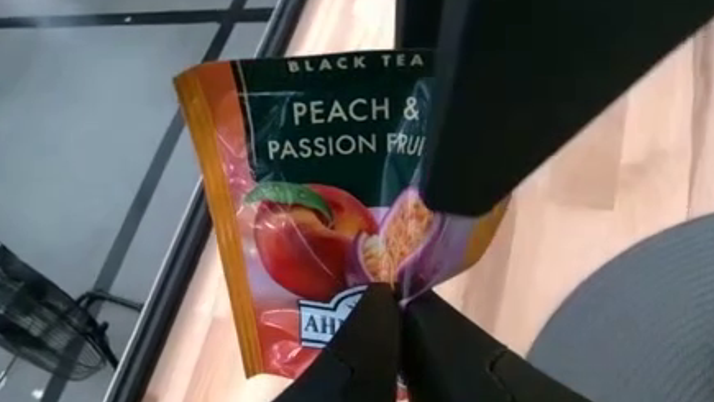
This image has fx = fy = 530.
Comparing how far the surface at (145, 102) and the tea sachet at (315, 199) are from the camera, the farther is the surface at (145, 102).
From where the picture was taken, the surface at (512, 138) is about 7.6 cm away.
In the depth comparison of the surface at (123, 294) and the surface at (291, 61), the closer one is the surface at (291, 61).
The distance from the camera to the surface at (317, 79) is 9.6 cm.
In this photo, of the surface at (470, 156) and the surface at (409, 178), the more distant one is the surface at (409, 178).
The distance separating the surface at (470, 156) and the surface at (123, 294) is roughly 171.5 cm.
